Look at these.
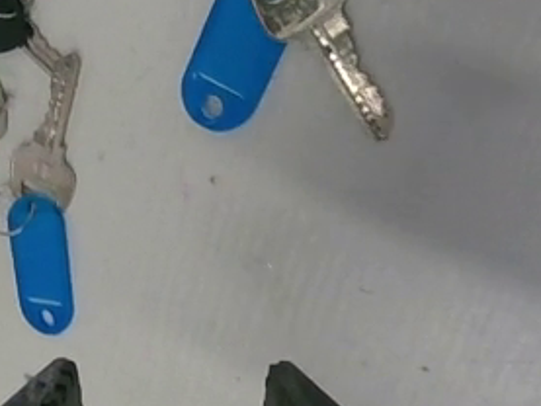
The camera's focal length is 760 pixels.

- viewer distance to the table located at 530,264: 18.8 centimeters
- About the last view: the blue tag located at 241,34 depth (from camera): 20.2 centimeters
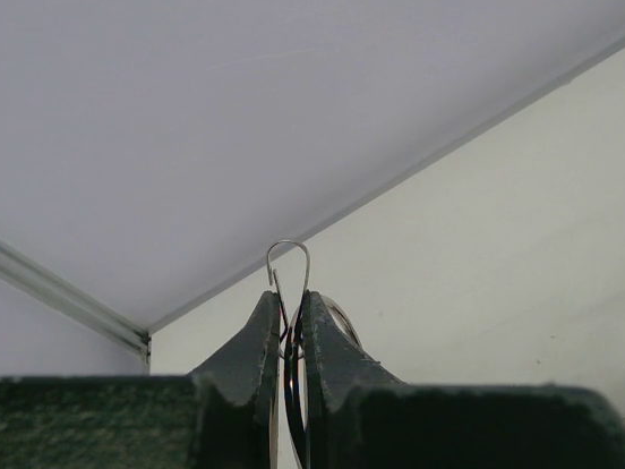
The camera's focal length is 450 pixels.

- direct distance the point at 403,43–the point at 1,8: 42.5 centimeters
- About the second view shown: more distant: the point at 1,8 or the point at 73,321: the point at 73,321
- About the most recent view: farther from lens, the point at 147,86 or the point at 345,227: the point at 345,227
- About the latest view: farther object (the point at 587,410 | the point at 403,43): the point at 403,43
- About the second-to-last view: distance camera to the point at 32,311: 25.2 centimeters
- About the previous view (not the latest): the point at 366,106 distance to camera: 19.6 centimeters
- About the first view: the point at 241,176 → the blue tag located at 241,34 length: 3.8 centimeters
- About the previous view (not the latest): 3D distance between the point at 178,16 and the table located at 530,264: 11.2 centimeters
